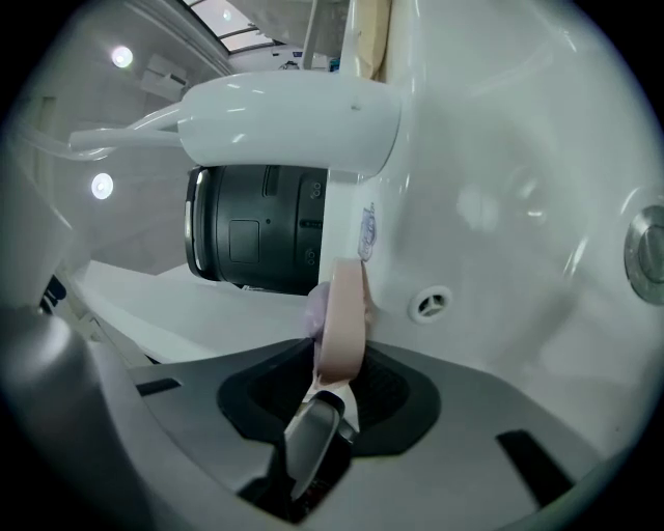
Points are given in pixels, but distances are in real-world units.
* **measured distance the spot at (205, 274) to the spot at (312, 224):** 471 millimeters
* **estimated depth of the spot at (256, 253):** 519 millimeters
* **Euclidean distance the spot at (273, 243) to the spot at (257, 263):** 98 millimeters
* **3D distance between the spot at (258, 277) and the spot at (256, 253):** 91 millimeters
